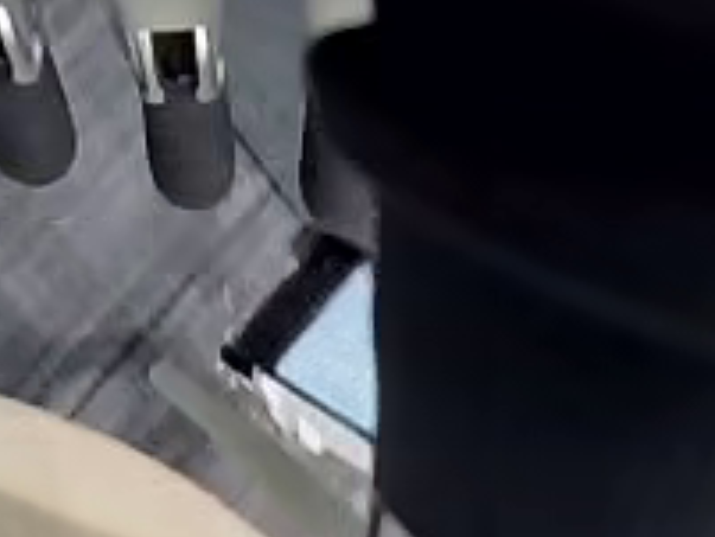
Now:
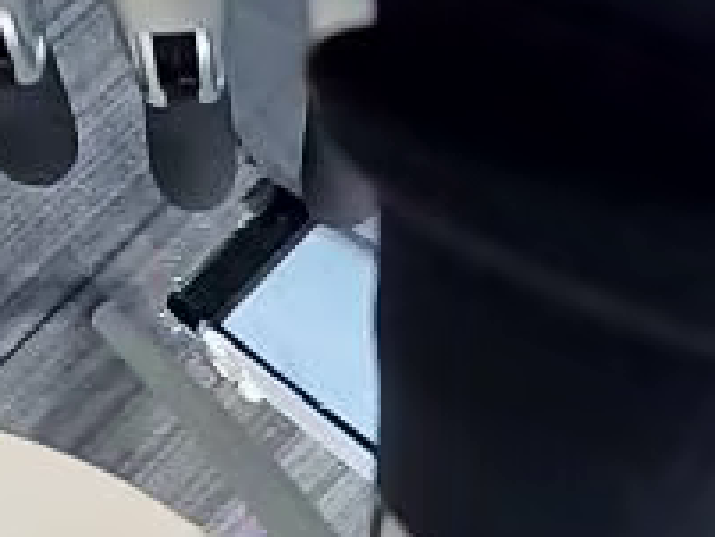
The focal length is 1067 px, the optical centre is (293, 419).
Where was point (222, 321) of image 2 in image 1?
[275, 367]
